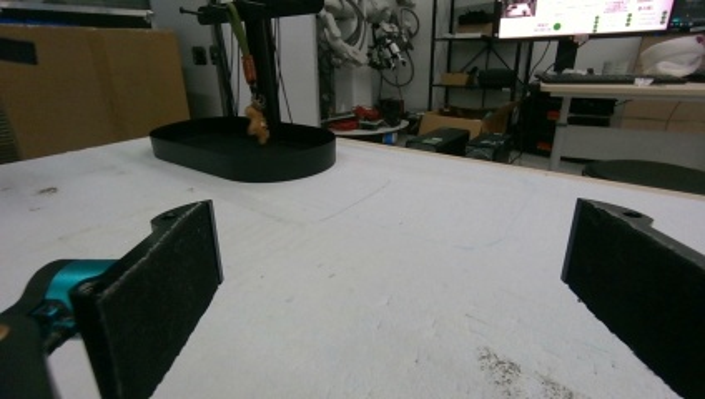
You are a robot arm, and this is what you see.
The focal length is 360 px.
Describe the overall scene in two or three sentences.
Two dark gripper fingers reach over a white, slightly marked tabletop in what looks like a robotics lab or workshop. Towards the back of the table is a black stand with a rounded, tray-like base and a small orange-brown item hanging from it. Behind the table are a cardboard box, robotic equipment, shelving and a desk with a lit screen.
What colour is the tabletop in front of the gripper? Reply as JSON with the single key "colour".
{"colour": "white"}
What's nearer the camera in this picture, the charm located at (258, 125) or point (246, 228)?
point (246, 228)
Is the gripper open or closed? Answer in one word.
Open
